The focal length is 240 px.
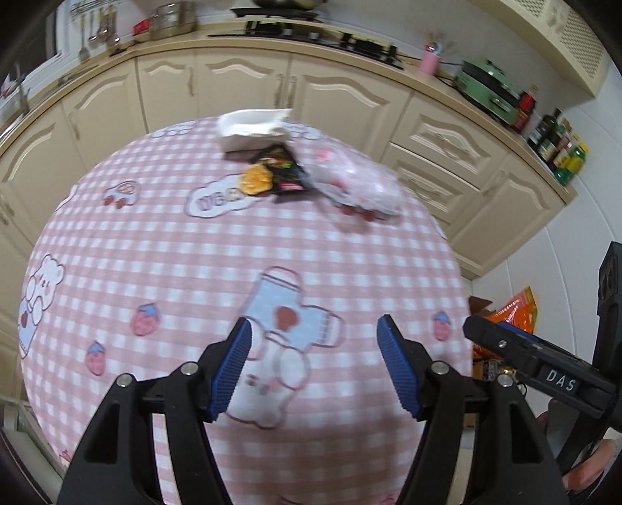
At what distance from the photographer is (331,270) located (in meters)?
0.221

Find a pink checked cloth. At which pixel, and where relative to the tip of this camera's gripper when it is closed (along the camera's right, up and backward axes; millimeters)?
(186, 280), offset (-111, 17, -58)

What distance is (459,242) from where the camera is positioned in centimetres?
99.4

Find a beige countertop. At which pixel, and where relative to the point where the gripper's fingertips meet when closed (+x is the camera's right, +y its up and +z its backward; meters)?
[350, 58], offset (0.113, 0.644, -0.395)

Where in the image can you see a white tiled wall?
(582, 216)

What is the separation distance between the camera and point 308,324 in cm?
19.1

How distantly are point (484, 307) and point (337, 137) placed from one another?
40.63 inches

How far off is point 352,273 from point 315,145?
8.13 inches

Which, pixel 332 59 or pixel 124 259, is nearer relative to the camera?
pixel 124 259

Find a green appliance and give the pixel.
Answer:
(489,89)

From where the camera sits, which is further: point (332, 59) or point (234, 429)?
point (332, 59)

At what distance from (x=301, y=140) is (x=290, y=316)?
25.7cm

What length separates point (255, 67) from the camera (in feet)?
2.018

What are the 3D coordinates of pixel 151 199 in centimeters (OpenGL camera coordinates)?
(-18.6, 7.1, -22.5)

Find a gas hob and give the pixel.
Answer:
(323, 35)

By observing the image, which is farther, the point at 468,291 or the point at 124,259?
the point at 468,291

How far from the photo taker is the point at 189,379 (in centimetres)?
6.6

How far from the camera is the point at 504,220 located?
0.785 metres

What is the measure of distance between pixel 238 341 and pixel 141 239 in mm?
184

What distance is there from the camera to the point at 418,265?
0.244 metres

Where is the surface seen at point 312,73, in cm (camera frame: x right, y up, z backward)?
(-0.2, 60.8, -60.3)

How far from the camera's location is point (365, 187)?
23.6cm
